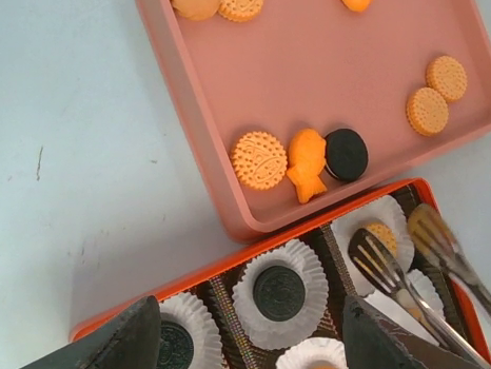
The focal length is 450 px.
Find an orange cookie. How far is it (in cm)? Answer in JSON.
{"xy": [257, 155], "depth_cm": 36.8}
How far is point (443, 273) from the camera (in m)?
0.42
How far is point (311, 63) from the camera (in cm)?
41.0
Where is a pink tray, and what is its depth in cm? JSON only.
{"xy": [319, 65], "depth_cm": 41.4}
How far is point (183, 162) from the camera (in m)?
0.37
